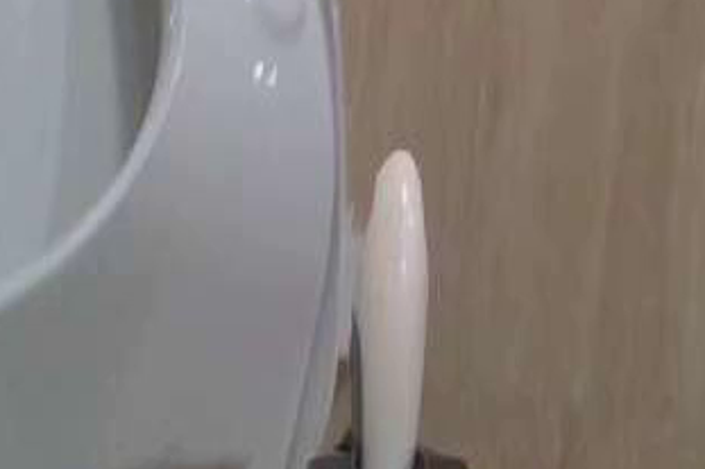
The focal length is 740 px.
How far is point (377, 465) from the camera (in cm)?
20.3
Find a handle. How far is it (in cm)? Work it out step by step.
Pixel: (391, 352)
Edge pixels: (361, 356), (425, 356)
Size in pixels = 425 - 361 = 64 px
Physical size ≈ 1.8 cm
Distance from the camera = focal length * physical size / size in pixels = 740 * 1.8 / 64 = 20.8 cm
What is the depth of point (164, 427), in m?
0.285
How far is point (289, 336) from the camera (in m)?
0.319
